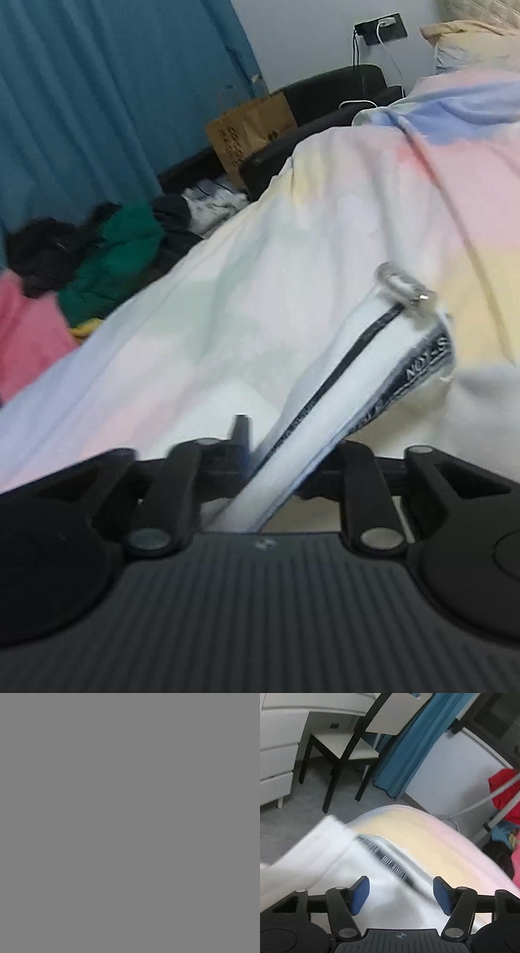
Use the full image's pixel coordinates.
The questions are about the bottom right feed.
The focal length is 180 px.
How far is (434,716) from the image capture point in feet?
4.054

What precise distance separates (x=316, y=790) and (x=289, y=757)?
1.629 feet

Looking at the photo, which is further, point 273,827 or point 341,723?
point 341,723

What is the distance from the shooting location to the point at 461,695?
104.9cm

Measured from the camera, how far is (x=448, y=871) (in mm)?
308

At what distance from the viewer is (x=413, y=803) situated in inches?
66.28

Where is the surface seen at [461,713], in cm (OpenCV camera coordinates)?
(58.2, -93.6, 123.4)

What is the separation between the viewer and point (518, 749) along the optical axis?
110.3 cm

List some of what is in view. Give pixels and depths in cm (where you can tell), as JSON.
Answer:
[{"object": "bed", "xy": [438, 837], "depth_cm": 36.2}, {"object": "white garment", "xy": [307, 861]}]

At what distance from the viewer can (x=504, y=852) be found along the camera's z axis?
973mm

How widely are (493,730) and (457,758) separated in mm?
426

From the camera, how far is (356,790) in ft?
4.919

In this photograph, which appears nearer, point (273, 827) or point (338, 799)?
point (273, 827)

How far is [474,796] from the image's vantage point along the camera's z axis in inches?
53.69

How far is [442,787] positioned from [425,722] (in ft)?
1.881

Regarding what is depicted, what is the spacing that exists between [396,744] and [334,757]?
0.683 meters

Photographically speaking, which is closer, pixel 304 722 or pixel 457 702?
pixel 304 722

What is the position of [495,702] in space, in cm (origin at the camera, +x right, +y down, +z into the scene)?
(86.0, -104.8, 108.0)
